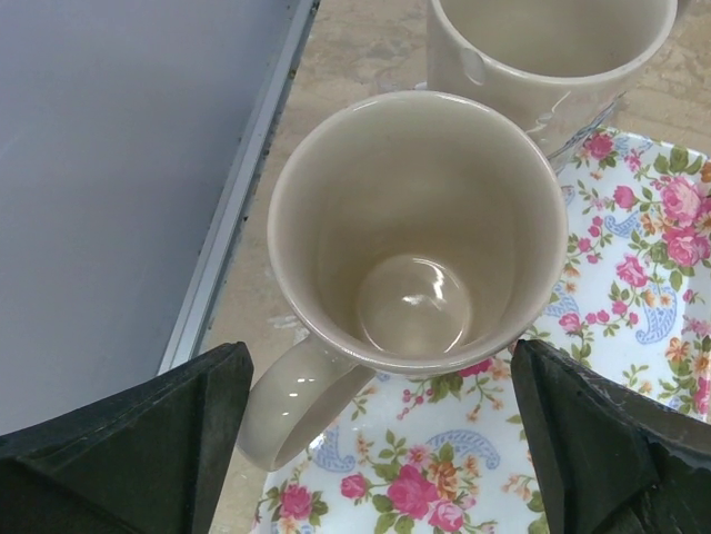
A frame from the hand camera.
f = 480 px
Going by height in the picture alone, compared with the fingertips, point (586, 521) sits lower.
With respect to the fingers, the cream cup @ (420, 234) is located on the right.
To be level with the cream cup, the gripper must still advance 95 mm.
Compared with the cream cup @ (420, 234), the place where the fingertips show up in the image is lower.
